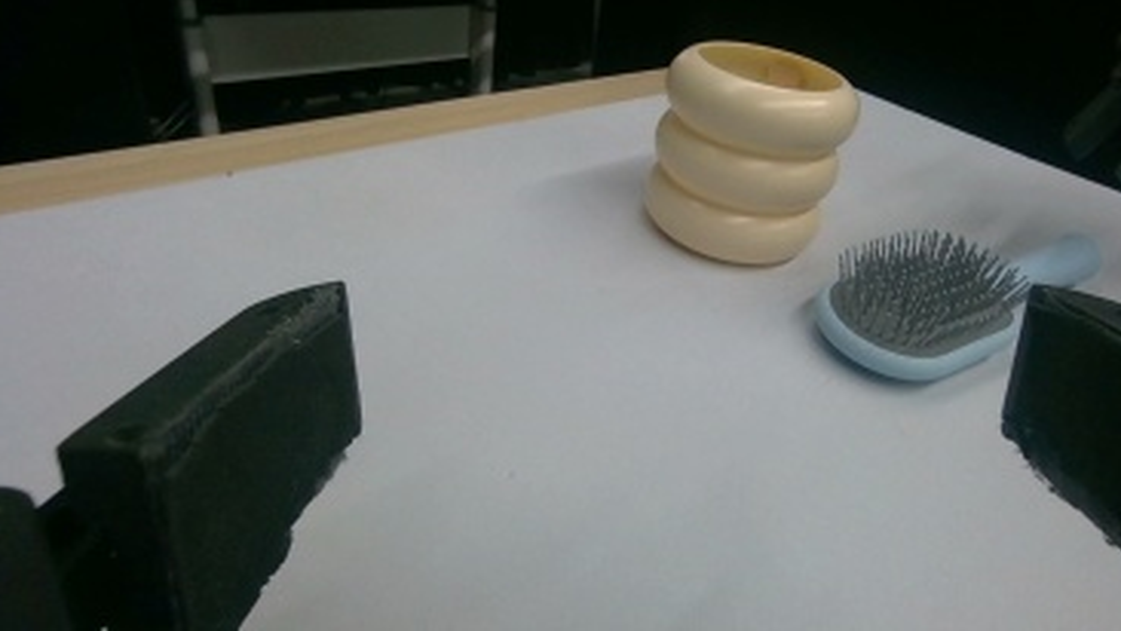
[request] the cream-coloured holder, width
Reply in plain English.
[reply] The width across the cream-coloured holder works out to 9.9cm.
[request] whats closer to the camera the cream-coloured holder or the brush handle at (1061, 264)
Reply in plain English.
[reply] Of the cream-coloured holder and the brush handle at (1061, 264), nearest the camera position is the cream-coloured holder.
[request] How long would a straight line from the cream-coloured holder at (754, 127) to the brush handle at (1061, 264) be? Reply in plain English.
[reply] Taking depth into account, the cream-coloured holder at (754, 127) and the brush handle at (1061, 264) are 21.6cm apart.
